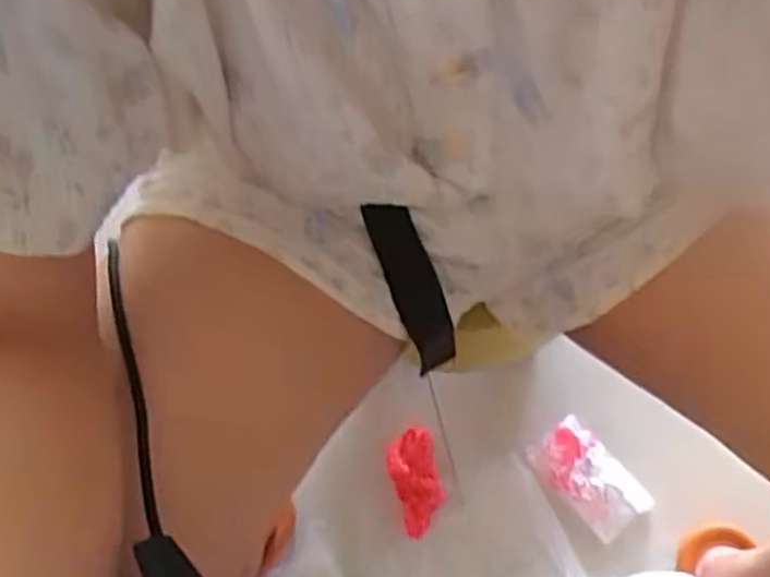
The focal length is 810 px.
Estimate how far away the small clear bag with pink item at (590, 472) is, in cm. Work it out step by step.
Opposite edges: (546, 433), (631, 525)
Physical size ≈ 13.1 cm
Size in the image = √((631 − 546)² + (525 − 433)²) = 125 px
Depth = focal length × physical size / size in the image = 810 × 13.1 / 125 = 84.9 cm
